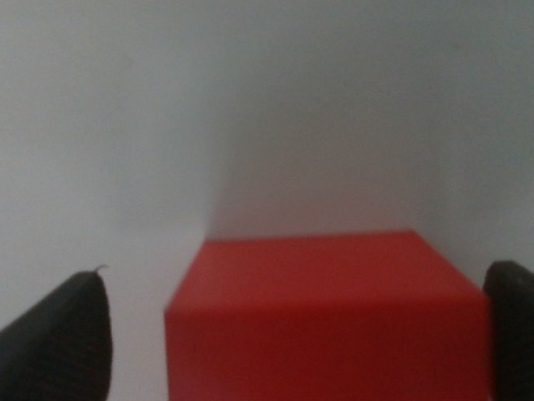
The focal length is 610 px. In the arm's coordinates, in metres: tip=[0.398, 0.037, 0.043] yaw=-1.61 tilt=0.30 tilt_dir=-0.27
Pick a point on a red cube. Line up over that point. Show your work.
Red cube: at (321, 312)
Going straight down, the gripper lands at: (293, 317)
Gap right in the image: about 0.003 m
Gap up in the image: about 0.006 m
Image right, in the arm's axes = (cos(yaw), sin(yaw)) = (cos(-1.61), sin(-1.61)) = (-0.039, -0.999)
Image up, in the arm's axes = (-sin(yaw), cos(yaw)) = (0.999, -0.039)
Move = gap right * image right + gap up * image up = 0.003 * (-0.039, -0.999) + 0.006 * (0.999, -0.039) = (0.006, -0.003) m
Target = tip + move = (0.398, 0.037) + (0.006, -0.003) = (0.404, 0.034) m
Distance to move = sqrt(0.006^2 + (-0.003)^2) = 0.007 m
Already lined up (within 0.02 m)? 0.007 < 0.02, so yes
